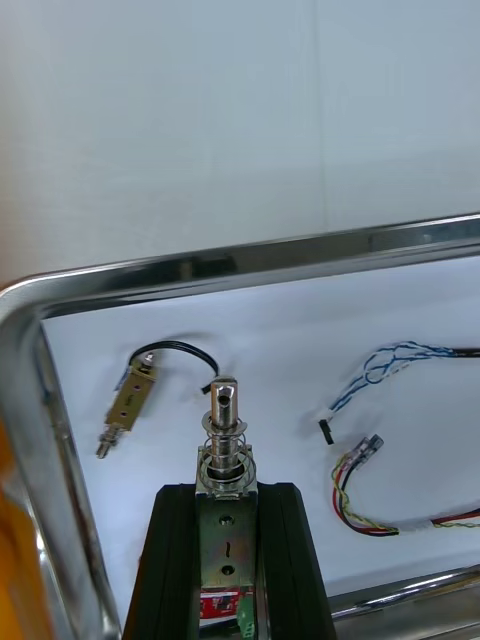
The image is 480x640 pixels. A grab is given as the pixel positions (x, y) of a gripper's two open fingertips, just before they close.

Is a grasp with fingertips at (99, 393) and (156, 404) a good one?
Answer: Yes

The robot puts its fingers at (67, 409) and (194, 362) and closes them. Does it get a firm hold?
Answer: Yes

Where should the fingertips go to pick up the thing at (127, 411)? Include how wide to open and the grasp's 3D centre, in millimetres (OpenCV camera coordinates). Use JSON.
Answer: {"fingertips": [[90, 390], [161, 412]], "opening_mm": 36, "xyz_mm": [-52, 46, 195]}

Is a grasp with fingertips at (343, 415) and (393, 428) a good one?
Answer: No

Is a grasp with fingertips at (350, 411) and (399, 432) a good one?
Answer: No

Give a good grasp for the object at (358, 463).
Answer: [[331, 442], [378, 463]]

